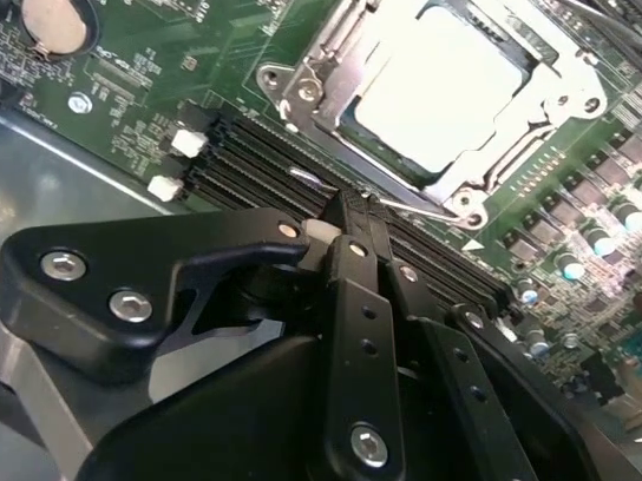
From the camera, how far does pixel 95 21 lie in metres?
0.150

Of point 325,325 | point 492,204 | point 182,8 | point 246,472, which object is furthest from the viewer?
point 492,204

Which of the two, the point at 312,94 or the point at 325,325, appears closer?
the point at 325,325

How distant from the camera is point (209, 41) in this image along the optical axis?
153 mm

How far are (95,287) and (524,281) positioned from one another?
17.7 centimetres

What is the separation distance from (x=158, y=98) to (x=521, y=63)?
0.122 m

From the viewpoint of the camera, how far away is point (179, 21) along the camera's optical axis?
150 mm

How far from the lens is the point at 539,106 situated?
15.6cm

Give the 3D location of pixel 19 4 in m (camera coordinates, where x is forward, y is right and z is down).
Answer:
(0.150, -0.097, -0.076)

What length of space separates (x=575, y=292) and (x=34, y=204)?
0.714 feet

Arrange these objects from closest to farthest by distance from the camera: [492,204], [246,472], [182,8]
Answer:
[246,472] → [182,8] → [492,204]

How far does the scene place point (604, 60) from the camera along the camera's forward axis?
15.0 cm

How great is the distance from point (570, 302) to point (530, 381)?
0.395 ft

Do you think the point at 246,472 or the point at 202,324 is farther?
the point at 202,324

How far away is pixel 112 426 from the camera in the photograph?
0.207 ft

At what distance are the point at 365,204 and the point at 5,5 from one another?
132mm

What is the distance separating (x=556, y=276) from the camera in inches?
7.78

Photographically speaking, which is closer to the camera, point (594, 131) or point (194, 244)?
point (194, 244)

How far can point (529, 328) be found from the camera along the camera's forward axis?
214 mm

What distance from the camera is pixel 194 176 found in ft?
0.544

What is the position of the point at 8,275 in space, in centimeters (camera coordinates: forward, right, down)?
(6.6, -4.4, 0.5)

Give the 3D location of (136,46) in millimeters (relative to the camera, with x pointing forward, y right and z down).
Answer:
(155, -61, -65)

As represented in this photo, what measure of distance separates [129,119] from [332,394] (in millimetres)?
140
